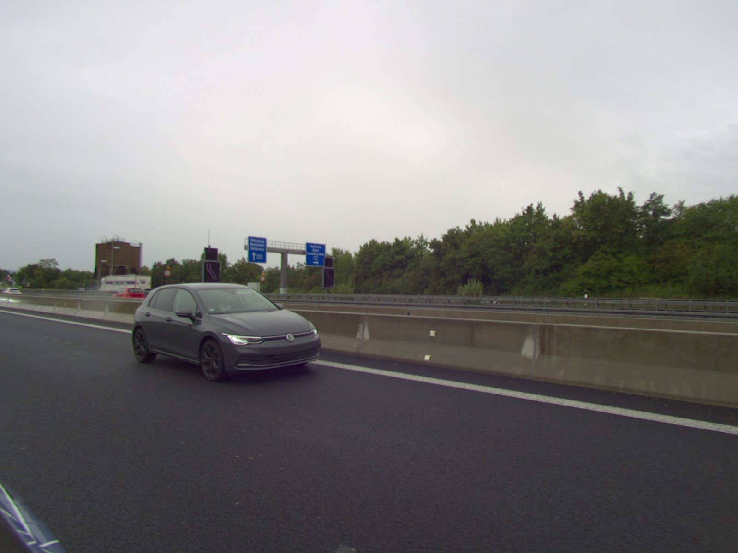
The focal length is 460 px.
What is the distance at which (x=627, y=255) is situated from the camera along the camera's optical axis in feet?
157

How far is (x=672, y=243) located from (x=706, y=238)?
5.51 metres

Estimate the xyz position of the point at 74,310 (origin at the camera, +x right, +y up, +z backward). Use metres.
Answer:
(-13.44, -1.52, -21.25)

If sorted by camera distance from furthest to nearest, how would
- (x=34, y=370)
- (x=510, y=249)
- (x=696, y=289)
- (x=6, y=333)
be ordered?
1. (x=510, y=249)
2. (x=696, y=289)
3. (x=6, y=333)
4. (x=34, y=370)

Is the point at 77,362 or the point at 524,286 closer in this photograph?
the point at 77,362

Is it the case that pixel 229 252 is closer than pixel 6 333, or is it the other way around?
pixel 6 333

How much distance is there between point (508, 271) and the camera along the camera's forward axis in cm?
5638

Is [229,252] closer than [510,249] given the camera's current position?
Yes

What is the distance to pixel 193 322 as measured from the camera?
24.9ft

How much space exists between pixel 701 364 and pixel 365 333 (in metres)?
5.44

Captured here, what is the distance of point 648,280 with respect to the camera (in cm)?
4517

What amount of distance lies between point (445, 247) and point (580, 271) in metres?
22.3

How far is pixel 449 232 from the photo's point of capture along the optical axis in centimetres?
6695

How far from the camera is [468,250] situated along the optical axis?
60626 millimetres

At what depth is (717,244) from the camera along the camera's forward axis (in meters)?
41.7

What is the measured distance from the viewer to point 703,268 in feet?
129

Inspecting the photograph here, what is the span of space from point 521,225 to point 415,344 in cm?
5416

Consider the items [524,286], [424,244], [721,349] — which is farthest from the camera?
[424,244]

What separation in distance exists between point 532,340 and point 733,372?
237 centimetres

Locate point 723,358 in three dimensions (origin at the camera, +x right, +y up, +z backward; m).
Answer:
(4.13, -0.93, -5.28)

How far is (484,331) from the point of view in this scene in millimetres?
7380

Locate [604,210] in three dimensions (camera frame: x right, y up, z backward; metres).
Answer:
(25.37, 6.93, -48.97)

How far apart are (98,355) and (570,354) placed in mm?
9084
